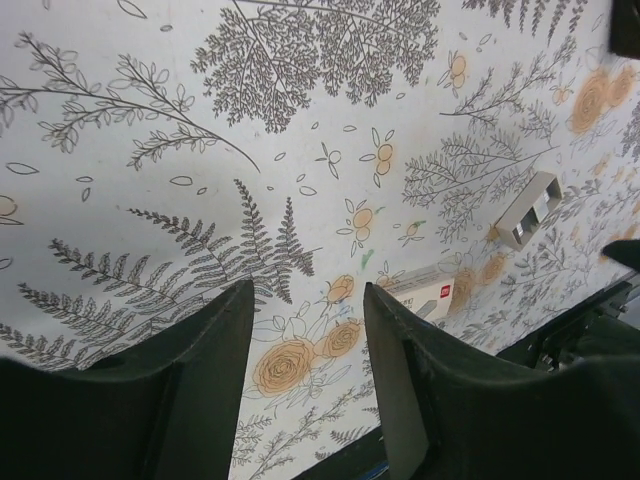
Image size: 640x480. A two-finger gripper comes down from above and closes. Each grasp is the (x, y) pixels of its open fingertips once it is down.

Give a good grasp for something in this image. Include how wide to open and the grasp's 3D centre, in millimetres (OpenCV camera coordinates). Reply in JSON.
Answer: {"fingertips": [[486, 245], [554, 160]], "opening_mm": 81, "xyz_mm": [154, -30, 287]}

